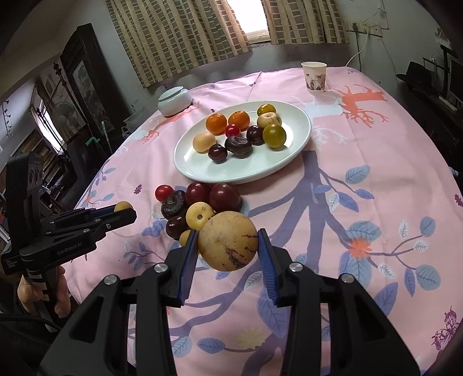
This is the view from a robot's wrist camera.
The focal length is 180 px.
the pale round fruit at (227, 240) - width (cm) = 4
distance from camera to the paper cup (cm) = 35
the pale yellow fruit at (270, 118) depth estimate (cm) = 29
